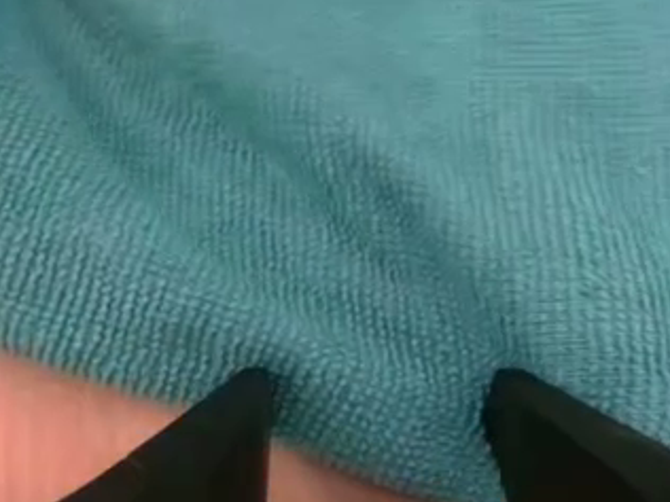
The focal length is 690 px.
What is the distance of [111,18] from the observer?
0.138 metres

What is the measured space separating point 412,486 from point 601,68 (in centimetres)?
8.4

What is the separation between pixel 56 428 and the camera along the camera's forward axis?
11.5 cm

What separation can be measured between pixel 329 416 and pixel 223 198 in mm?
43

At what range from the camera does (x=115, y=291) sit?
0.362 ft

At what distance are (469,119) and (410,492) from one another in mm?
67

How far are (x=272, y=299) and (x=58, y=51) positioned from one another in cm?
6.6

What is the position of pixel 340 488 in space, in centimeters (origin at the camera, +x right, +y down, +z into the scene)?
(0.1, 3.8, 10.8)

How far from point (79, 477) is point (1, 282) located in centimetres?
3.5

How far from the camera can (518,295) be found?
11.1cm

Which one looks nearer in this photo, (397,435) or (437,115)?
(397,435)

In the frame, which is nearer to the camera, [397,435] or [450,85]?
[397,435]

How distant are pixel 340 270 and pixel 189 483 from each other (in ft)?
0.183

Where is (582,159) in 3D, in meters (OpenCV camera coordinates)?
(0.044, -0.016, 0.123)

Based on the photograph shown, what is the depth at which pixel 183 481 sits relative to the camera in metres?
0.068

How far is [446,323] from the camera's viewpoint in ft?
0.370

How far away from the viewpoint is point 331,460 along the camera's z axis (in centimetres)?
10.9

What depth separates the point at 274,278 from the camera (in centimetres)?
11.6

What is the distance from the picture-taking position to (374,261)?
0.388 feet

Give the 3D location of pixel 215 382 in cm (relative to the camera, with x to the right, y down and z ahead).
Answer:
(-1.9, 2.1, 11.0)
